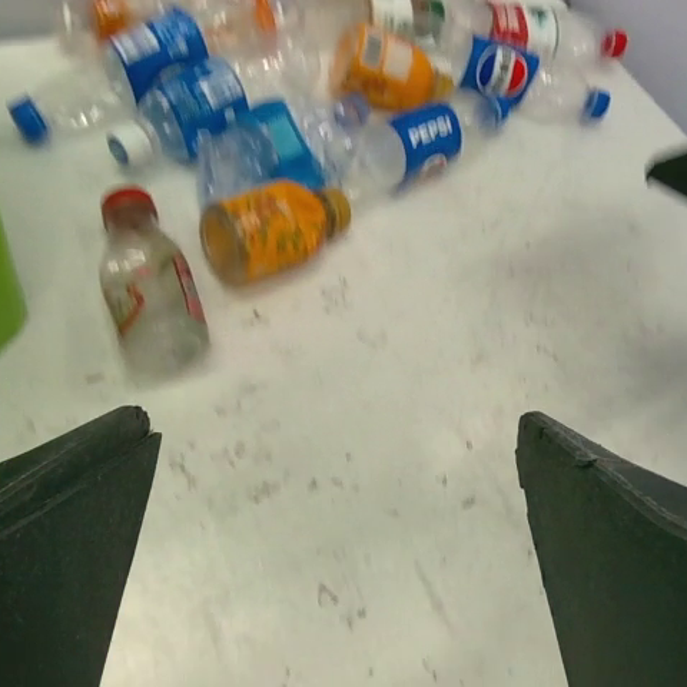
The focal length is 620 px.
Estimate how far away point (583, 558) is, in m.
0.104
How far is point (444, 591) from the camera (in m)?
0.410
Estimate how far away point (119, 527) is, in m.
0.127
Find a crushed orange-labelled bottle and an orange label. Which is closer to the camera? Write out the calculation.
Crushed orange-labelled bottle: at (384, 70), depth: about 57.2 cm
Orange label: at (278, 213), depth: about 46.1 cm
Depths: 46.1 < 57.2
Closer to the camera: orange label
